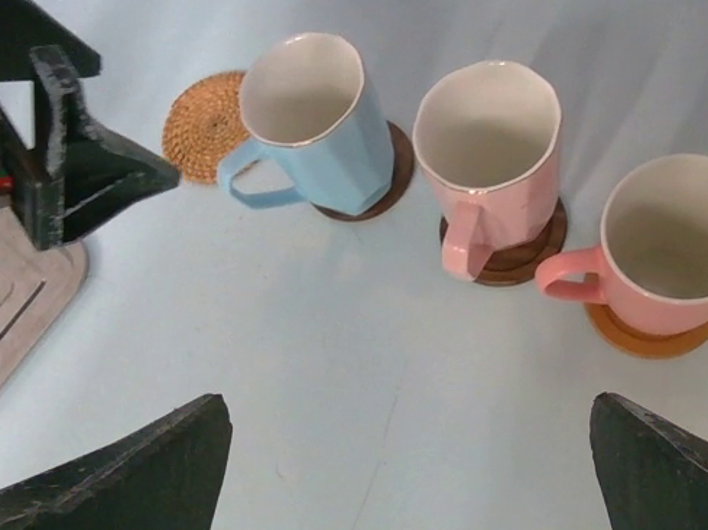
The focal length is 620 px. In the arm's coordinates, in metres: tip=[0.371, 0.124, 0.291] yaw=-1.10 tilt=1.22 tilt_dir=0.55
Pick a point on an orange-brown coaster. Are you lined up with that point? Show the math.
Orange-brown coaster: at (382, 204)
Where the gripper would land, going straight down: (503, 492)
Offset right in the image ≈ -0.080 m
Offset up in the image ≈ 0.213 m
Image right, in the arm's axes = (cos(yaw), sin(yaw)) = (cos(-1.10), sin(-1.10)) = (0.454, -0.891)
Image up, in the arm's axes = (-sin(yaw), cos(yaw)) = (0.891, 0.454)
Move = offset right * image right + offset up * image up = -0.080 * (0.454, -0.891) + 0.213 * (0.891, 0.454) = (0.153, 0.168) m
Goal = tip + move = (0.371, 0.124) + (0.153, 0.168) = (0.524, 0.292) m
Distance to move = sqrt(0.153^2 + 0.168^2) = 0.227 m
Lined up (within 0.02 m)? 0.227 >= 0.02, so no
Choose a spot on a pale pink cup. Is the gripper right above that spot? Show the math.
Pale pink cup: at (489, 117)
Where the gripper would land, going straight down: (503, 492)
Offset right in the image ≈ 0.010 m (measured in the arm's xy plane; from this camera angle, the point appears left of the landing spot)
Offset up in the image ≈ 0.213 m
Image right, in the arm's axes = (cos(yaw), sin(yaw)) = (cos(-1.10), sin(-1.10)) = (0.454, -0.891)
Image up, in the arm's axes = (-sin(yaw), cos(yaw)) = (0.891, 0.454)
Move = offset right * image right + offset up * image up = 0.010 * (0.454, -0.891) + 0.213 * (0.891, 0.454) = (0.194, 0.088) m
Goal = tip + move = (0.371, 0.124) + (0.194, 0.088) = (0.565, 0.212) m
Distance to move = sqrt(0.194^2 + 0.088^2) = 0.213 m
Lined up (within 0.02 m)? 0.213 >= 0.02, so no
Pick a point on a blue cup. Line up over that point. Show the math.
Blue cup: at (309, 107)
Where the gripper would land, going straight down: (503, 492)
Offset right in the image ≈ -0.109 m
Offset up in the image ≈ 0.245 m
Image right, in the arm's axes = (cos(yaw), sin(yaw)) = (cos(-1.10), sin(-1.10)) = (0.454, -0.891)
Image up, in the arm's axes = (-sin(yaw), cos(yaw)) = (0.891, 0.454)
Move = offset right * image right + offset up * image up = -0.109 * (0.454, -0.891) + 0.245 * (0.891, 0.454) = (0.169, 0.208) m
Goal = tip + move = (0.371, 0.124) + (0.169, 0.208) = (0.540, 0.332) m
Distance to move = sqrt(0.169^2 + 0.208^2) = 0.268 m
Lined up to begin with (within 0.02 m)? 0.268 >= 0.02, so no
